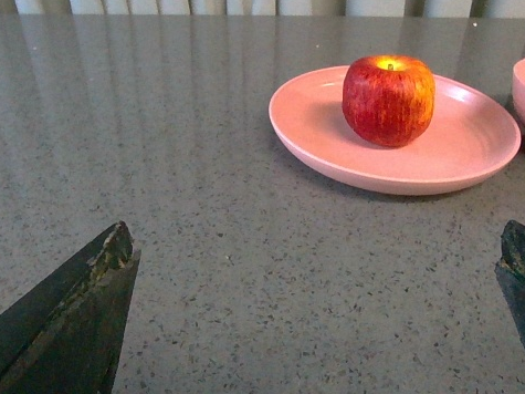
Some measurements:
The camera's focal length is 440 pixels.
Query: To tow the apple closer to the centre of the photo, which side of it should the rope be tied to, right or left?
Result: Left
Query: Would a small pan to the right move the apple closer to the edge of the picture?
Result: No
